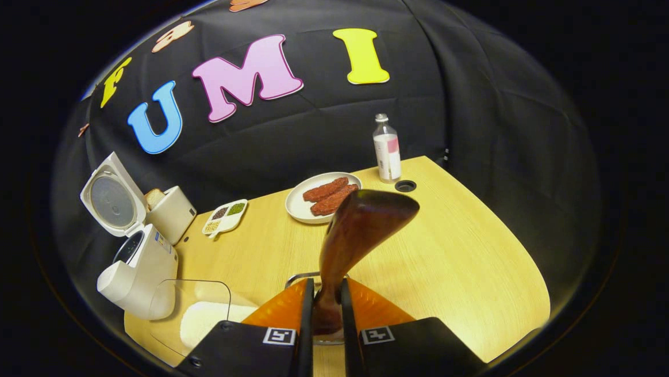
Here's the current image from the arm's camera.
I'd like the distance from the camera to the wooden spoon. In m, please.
0.090 meters
